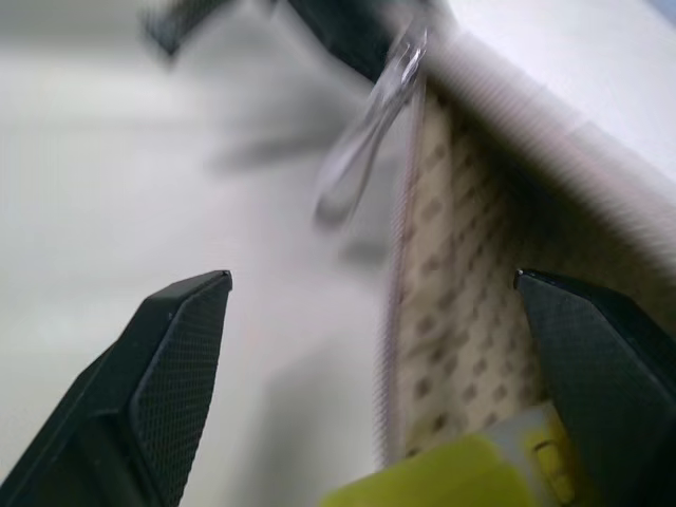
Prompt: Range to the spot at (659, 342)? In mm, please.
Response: 63 mm

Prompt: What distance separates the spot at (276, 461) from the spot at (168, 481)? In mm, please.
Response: 60 mm

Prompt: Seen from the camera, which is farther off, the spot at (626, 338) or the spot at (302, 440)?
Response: the spot at (302, 440)

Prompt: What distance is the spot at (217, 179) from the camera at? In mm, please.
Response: 167 mm

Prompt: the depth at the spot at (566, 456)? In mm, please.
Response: 76 mm

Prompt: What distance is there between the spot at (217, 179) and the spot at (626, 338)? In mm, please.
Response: 144 mm

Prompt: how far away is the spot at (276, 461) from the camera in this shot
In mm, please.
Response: 120 mm

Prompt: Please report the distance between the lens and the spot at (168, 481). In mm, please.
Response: 66 mm

